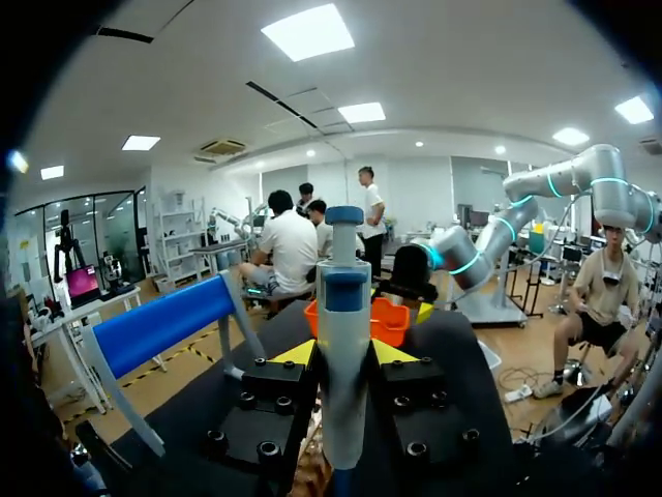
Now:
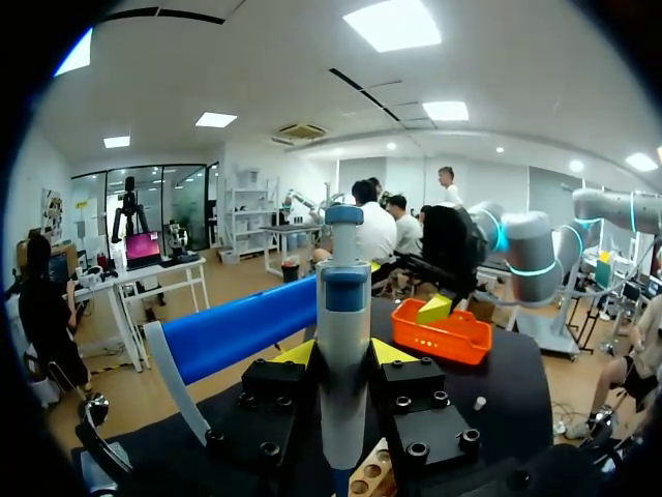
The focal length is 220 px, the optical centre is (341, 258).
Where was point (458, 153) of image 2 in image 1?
[377, 153]
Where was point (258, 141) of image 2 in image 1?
[181, 161]
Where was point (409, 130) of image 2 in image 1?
[326, 136]
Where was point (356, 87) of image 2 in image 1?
[272, 98]
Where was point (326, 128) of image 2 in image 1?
[246, 142]
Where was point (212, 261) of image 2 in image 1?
[149, 290]
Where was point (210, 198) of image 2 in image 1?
[140, 225]
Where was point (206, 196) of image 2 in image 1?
[136, 224]
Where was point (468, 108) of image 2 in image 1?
[383, 108]
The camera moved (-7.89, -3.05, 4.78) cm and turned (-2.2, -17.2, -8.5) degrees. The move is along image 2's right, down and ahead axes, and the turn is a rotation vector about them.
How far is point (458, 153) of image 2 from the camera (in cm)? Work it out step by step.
Same point in image 1: (377, 153)
Lens distortion: too large to triangulate
Depth by eye ≈ 405.5 cm
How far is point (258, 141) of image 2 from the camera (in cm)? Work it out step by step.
Same point in image 1: (181, 161)
Lens distortion: too large to triangulate
Depth by eye ≈ 422.2 cm
